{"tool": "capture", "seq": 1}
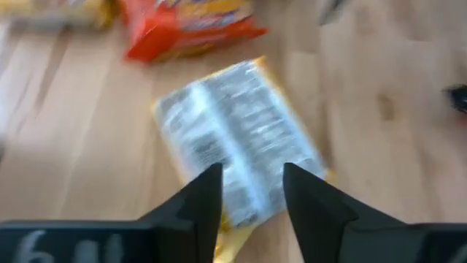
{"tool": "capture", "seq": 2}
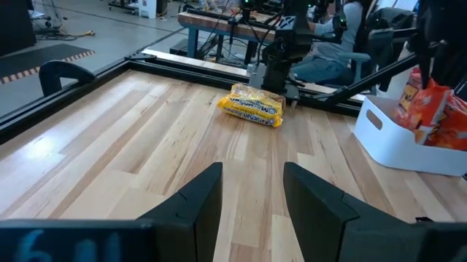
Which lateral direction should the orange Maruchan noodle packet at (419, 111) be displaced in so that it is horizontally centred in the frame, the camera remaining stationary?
Left
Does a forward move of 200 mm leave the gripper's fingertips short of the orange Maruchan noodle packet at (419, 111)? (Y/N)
Y
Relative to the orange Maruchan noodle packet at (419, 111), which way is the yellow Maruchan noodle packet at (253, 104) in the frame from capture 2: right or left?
Left
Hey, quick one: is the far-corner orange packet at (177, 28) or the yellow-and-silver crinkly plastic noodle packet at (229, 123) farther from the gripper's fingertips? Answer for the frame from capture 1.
The far-corner orange packet
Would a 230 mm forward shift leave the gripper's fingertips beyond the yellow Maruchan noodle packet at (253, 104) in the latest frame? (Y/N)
N
